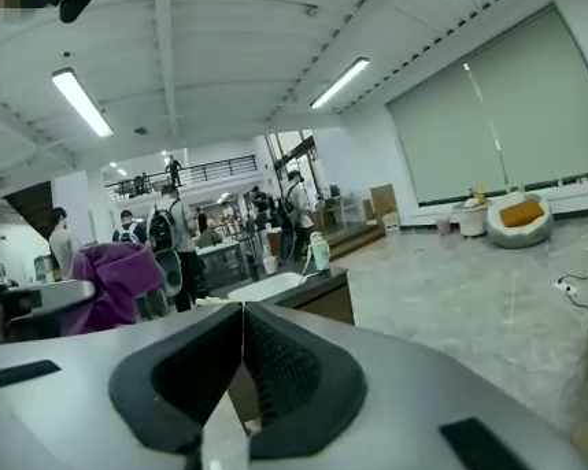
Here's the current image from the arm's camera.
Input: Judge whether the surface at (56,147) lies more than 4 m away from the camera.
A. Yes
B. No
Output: B
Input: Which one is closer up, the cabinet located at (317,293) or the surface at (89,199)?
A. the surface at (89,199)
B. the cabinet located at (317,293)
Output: B
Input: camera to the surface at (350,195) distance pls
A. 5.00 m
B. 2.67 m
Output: A
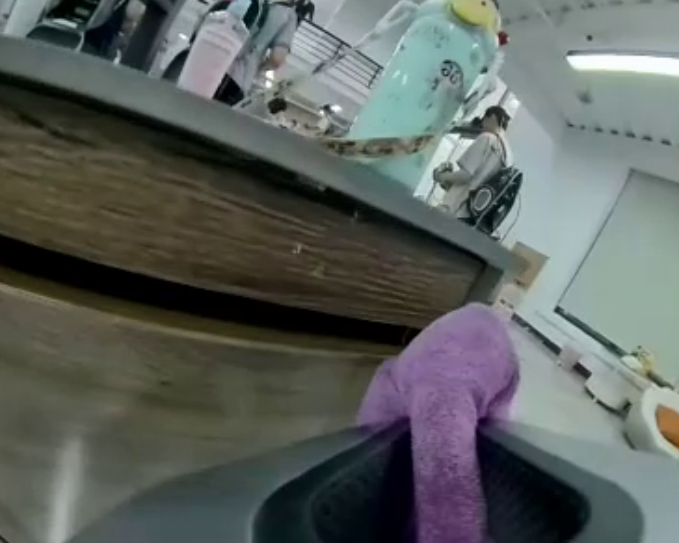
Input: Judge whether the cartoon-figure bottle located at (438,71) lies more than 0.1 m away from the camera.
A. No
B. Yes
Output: B
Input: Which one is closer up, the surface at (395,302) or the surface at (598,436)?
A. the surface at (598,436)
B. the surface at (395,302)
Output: B
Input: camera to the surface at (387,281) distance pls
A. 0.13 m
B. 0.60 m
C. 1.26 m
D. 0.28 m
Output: A
